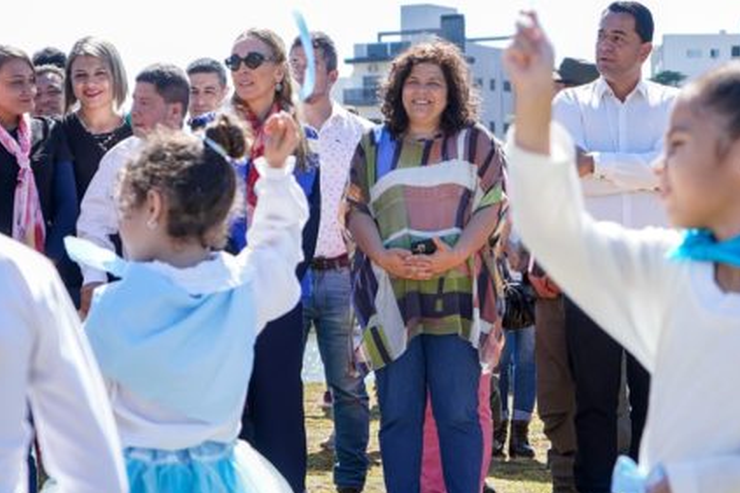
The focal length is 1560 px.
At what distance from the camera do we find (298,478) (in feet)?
22.5

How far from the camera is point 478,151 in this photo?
7592mm

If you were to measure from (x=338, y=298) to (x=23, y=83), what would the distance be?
2148 millimetres

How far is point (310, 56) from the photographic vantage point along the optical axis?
3544 mm

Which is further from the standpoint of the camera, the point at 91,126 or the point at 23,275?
the point at 91,126

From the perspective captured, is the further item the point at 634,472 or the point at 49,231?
the point at 49,231

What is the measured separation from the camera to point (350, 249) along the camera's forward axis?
8462 mm

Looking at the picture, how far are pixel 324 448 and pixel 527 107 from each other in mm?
8145

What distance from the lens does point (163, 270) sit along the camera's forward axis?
450 cm

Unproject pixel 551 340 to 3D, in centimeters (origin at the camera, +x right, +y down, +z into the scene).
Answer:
(102, 52, 874)

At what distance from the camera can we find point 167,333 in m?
4.44

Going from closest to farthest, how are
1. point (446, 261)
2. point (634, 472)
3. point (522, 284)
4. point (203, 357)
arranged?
point (634, 472)
point (203, 357)
point (446, 261)
point (522, 284)

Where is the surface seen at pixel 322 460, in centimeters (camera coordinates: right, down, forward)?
(-31, 141, 1038)

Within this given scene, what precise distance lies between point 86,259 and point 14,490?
2.25 meters

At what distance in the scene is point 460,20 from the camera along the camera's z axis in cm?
4439

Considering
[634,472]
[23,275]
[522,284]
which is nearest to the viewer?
[23,275]

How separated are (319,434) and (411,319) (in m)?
4.31

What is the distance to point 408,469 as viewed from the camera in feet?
24.8

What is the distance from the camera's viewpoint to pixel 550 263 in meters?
3.21

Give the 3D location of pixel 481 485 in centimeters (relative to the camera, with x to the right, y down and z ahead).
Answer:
(54, 116, 761)

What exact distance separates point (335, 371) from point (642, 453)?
536 cm

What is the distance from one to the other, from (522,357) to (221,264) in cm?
624

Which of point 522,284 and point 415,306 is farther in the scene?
point 522,284
